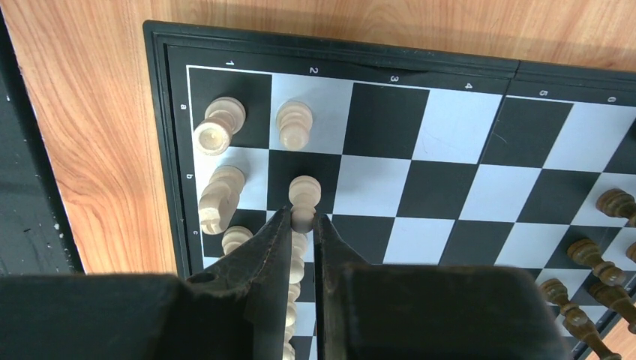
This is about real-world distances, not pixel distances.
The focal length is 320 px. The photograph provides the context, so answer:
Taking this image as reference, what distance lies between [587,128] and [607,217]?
0.068 meters

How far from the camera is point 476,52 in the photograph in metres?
0.158

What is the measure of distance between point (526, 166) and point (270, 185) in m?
0.134

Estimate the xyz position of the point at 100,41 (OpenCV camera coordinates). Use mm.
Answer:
(-98, -62, 145)

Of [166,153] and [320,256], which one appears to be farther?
[166,153]

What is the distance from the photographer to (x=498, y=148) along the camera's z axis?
16.2 centimetres

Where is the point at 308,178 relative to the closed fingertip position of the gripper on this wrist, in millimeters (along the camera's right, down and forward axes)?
(3, -18, 7)

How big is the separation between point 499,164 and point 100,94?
0.204 metres

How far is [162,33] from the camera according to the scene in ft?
0.412

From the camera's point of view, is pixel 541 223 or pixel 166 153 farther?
pixel 541 223

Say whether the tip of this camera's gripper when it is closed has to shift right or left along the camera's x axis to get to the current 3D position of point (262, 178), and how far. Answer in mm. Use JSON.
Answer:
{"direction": "left", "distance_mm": 20}

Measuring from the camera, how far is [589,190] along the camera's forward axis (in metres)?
0.179

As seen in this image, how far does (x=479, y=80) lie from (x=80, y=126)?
0.196 m

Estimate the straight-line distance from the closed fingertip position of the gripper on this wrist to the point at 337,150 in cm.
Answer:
3.6

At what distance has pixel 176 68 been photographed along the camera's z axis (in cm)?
13.4

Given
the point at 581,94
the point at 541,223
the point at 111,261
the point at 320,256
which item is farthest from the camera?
the point at 111,261

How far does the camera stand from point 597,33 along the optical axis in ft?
0.513

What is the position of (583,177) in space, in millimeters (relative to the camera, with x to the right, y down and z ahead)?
(147, 0, 174)

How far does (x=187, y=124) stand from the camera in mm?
146

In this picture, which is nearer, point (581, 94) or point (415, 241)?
point (581, 94)

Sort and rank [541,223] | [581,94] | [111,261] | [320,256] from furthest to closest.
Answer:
[111,261], [541,223], [581,94], [320,256]

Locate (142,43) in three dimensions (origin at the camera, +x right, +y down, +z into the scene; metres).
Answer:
(-0.079, -0.062, 0.146)

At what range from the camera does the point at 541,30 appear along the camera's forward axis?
0.505 feet

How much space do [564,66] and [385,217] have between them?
107 millimetres

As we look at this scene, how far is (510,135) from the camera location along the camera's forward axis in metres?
0.158

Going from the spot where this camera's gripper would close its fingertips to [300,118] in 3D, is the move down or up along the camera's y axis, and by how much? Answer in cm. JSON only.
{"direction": "up", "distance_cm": 4.3}

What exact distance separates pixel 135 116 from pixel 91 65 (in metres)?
0.029
